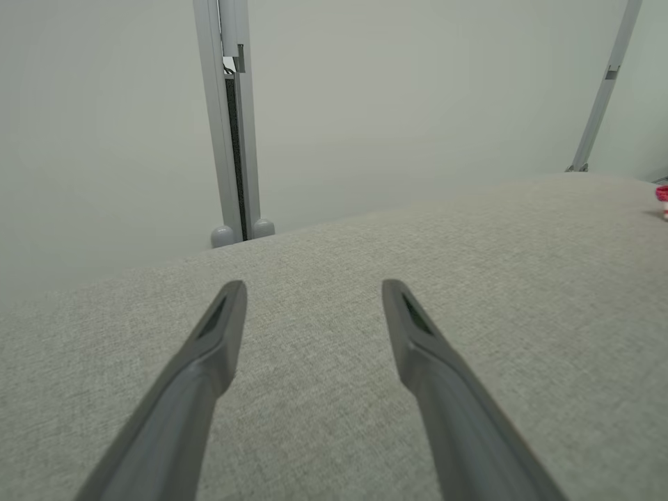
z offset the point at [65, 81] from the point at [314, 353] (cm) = 24.5
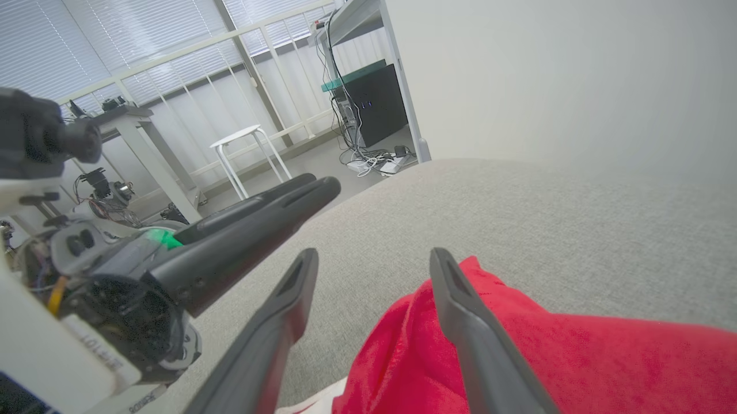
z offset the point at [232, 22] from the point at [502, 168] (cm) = 177.2
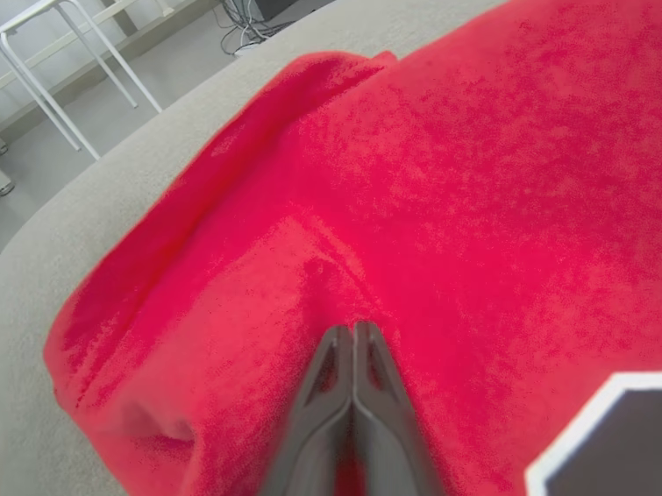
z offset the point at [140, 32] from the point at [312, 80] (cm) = 210.6
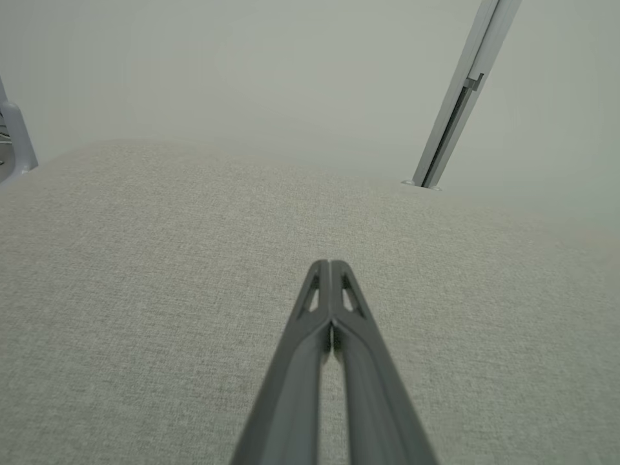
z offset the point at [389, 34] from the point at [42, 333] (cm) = 43.6
